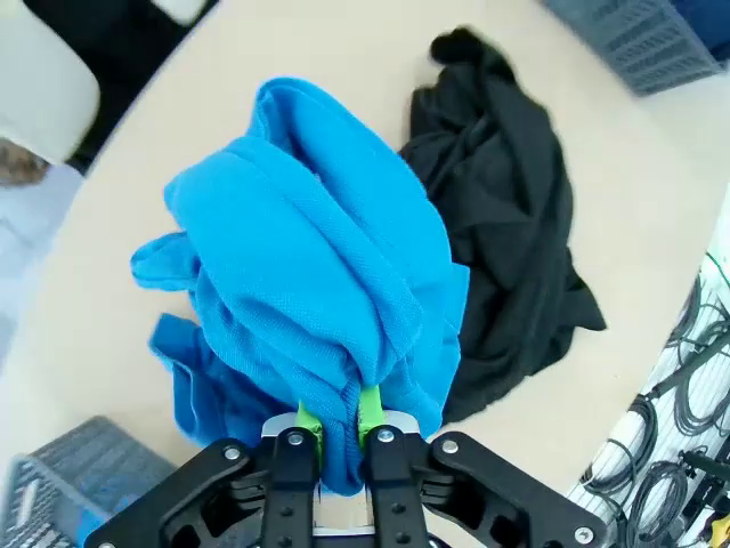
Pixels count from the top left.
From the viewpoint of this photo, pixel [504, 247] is 10.3 inches away.
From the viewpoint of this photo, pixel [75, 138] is 14.7 inches away.
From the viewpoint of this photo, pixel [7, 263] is 42.7 inches away.
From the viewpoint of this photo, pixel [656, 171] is 14.9 inches away.
